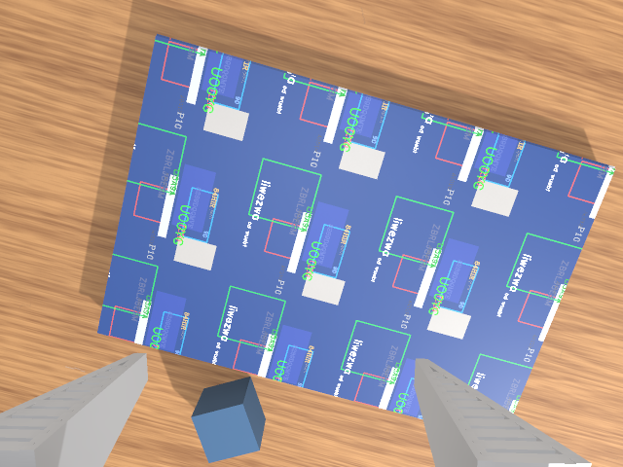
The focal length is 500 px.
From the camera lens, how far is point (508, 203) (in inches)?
9.93

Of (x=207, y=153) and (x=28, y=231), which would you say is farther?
(x=28, y=231)

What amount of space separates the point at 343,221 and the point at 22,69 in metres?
0.18

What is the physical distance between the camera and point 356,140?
24.7 centimetres

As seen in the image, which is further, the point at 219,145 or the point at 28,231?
the point at 28,231

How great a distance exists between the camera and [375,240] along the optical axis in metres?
0.26

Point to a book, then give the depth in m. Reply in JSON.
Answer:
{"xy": [338, 234], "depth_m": 0.258}

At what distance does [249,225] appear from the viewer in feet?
0.85

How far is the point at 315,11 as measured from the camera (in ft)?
0.82

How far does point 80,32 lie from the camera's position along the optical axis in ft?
0.84

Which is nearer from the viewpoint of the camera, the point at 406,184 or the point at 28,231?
the point at 406,184

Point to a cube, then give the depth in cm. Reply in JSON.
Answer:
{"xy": [229, 419], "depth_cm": 26.9}

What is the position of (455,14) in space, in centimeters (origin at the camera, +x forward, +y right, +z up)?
(24.9, 7.2, 11.0)

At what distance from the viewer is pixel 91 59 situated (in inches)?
10.15

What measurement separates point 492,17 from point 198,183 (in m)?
0.17

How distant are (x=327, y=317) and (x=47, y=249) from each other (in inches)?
6.38

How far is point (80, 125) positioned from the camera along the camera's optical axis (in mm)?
265

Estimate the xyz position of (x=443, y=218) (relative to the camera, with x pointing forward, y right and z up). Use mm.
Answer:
(255, 67, 8)

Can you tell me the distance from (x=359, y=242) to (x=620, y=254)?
0.15 meters
